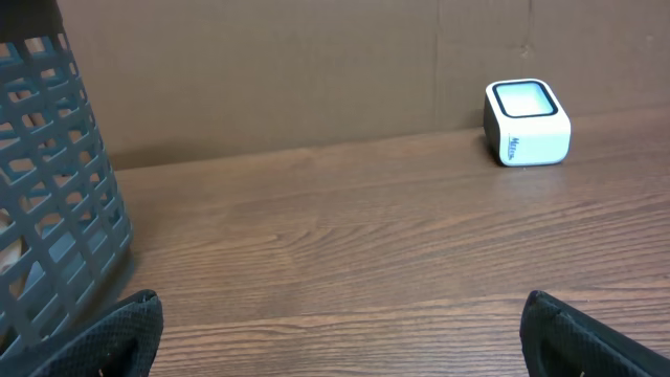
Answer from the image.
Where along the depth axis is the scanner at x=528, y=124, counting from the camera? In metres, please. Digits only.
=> 0.452
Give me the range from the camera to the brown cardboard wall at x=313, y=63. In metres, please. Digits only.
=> 0.573
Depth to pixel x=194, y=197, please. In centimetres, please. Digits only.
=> 51.6
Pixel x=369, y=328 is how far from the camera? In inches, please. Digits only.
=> 11.1
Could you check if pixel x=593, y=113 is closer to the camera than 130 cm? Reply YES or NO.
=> YES.
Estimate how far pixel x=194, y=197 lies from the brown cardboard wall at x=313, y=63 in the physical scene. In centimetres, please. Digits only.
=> 29.2
